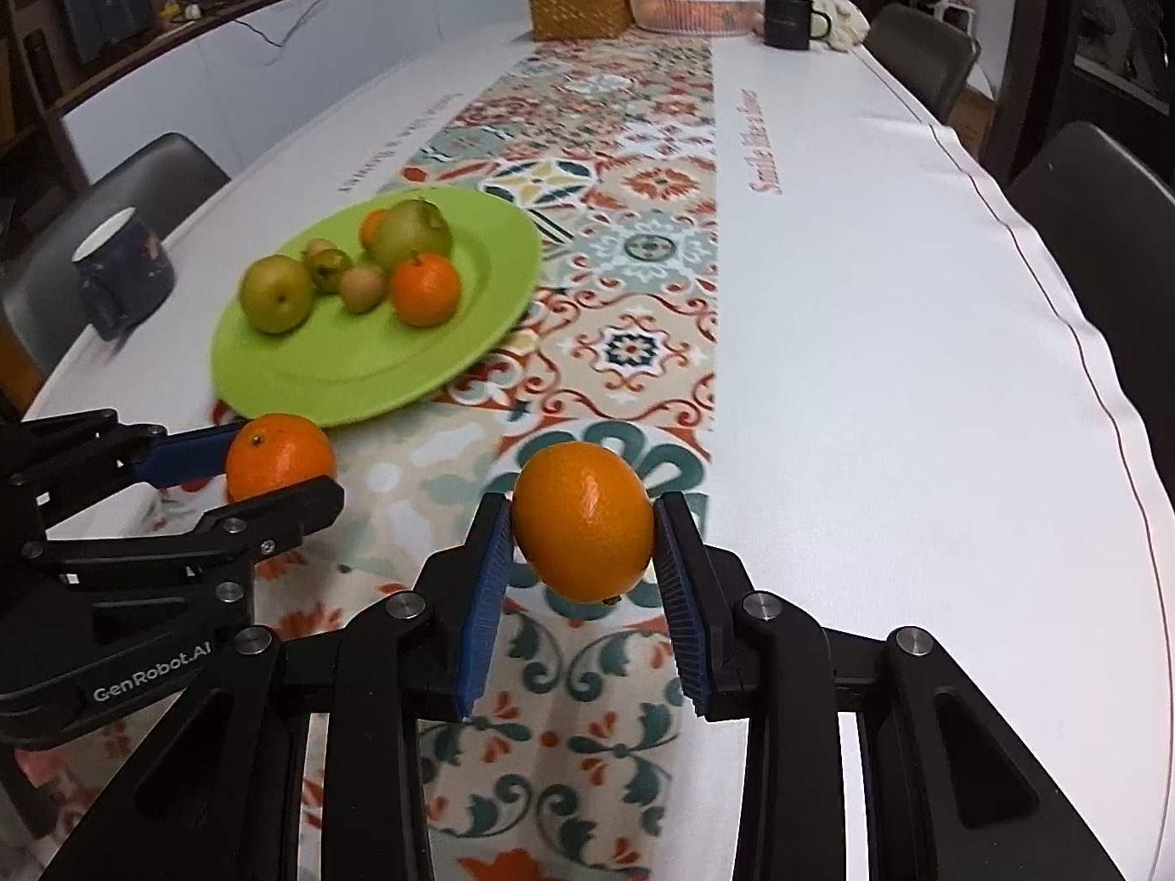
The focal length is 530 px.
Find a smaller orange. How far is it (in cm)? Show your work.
Pixel: (426, 282)
Opposite edges: (424, 252), (424, 326)
Apparent size = 326 − 252 = 74 px
True size ≈ 4.0 cm
Distance = focal length × true size / apparent size = 530 × 4.0 / 74 = 28.6 cm
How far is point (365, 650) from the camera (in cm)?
6.3
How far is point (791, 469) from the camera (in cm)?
20.8
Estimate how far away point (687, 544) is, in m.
0.093
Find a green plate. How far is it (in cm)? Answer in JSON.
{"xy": [345, 366], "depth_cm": 26.9}
